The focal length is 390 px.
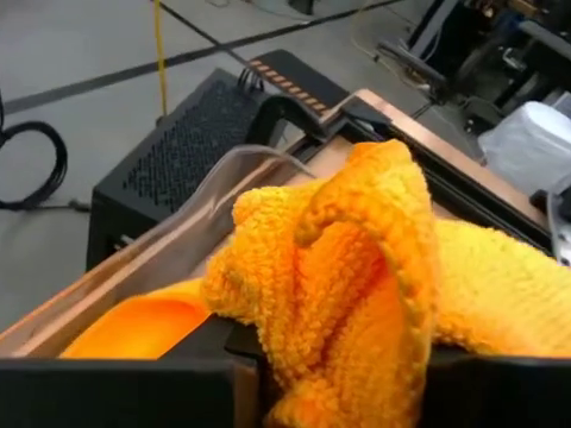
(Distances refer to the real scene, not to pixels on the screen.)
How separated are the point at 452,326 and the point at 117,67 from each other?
196.5cm

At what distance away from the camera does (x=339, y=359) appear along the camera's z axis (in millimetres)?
72

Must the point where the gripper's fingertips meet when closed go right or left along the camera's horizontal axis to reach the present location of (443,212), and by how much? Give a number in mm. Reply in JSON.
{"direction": "right", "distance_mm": 168}

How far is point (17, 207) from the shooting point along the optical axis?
107.1cm

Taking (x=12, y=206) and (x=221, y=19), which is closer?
(x=12, y=206)

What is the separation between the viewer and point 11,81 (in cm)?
139.0

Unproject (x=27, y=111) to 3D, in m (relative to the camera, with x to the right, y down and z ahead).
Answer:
(-0.945, -0.378, 1.335)

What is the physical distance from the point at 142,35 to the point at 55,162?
109.0cm

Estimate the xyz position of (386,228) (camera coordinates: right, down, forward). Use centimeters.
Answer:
(1.7, 0.3, 6.7)

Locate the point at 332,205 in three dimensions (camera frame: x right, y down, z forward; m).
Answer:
(0.009, -0.002, 0.073)

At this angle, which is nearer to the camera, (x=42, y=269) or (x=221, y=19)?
(x=42, y=269)

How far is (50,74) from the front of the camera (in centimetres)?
150.5

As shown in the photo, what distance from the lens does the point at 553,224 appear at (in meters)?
0.48

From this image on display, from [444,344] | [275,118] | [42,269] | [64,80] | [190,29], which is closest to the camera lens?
[444,344]

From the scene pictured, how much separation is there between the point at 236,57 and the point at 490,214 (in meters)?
2.07

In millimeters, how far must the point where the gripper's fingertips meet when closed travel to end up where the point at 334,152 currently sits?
314

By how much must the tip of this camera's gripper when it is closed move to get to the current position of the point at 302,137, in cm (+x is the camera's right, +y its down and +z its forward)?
(1.5, -9.6, 27.7)

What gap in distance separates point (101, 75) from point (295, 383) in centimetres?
188.0

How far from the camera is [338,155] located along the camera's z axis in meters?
0.41

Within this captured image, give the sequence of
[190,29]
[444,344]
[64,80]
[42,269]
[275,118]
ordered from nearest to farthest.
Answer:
[444,344] → [275,118] → [42,269] → [64,80] → [190,29]

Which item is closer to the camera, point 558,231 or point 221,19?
point 558,231

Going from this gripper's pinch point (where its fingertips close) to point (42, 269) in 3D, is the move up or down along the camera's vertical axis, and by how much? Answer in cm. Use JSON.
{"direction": "down", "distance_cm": 13.4}

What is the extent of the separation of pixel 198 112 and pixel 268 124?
495mm

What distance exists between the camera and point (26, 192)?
3.696 ft

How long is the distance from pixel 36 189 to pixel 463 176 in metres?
1.20

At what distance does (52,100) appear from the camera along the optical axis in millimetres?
1421

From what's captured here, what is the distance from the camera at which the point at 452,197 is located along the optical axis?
0.44m
